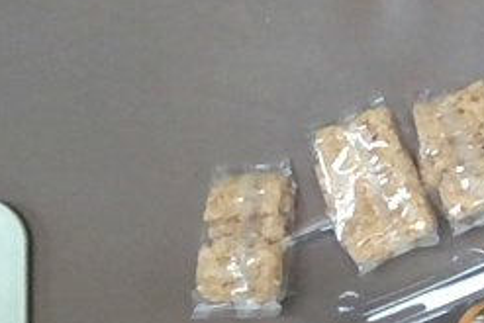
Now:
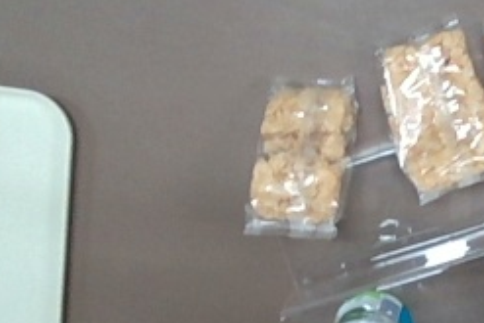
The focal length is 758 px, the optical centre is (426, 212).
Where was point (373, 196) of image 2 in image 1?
[317, 271]
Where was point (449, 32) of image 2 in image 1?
[374, 109]
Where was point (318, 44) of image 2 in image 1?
[253, 131]
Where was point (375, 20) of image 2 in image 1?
[305, 104]
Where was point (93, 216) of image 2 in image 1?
[51, 313]
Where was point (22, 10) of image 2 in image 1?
out of view
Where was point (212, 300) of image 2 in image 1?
out of view
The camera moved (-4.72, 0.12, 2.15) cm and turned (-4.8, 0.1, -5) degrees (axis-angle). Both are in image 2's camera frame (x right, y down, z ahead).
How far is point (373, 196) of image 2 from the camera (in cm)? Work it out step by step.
In image 1: (317, 271)
Lens distortion: small
Without the rotation = (317, 271) rotated by (4.8, -0.1, 5) degrees = (314, 198)
Parallax in x = 314 − 373 = -59 px
Pixels from centre = 314 − 426 = -112 px
Depth = (focal length × move right − pixels from centre × move ahead) / parallax = (758 × (-4.72) − (-112) × 2.15) / (-59) = (-3577.76 − (-240.8)) / (-59) = -3336.96 / (-59) = 56.6 cm
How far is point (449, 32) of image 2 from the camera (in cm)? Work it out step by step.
In image 1: (374, 109)
Lens distortion: small
Without the rotation = (374, 109) rotated by (4.8, -0.1, 5) degrees = (384, 39)
Parallax in x = 384 − 449 = -65 px
Pixels from centre = 384 − 426 = -42 px
Depth = (focal length × move right − pixels from centre × move ahead) / parallax = (758 × (-4.72) − (-42) × 2.15) / (-65) = (-3577.76 − (-90.3)) / (-65) = -3487.46 / (-65) = 53.7 cm
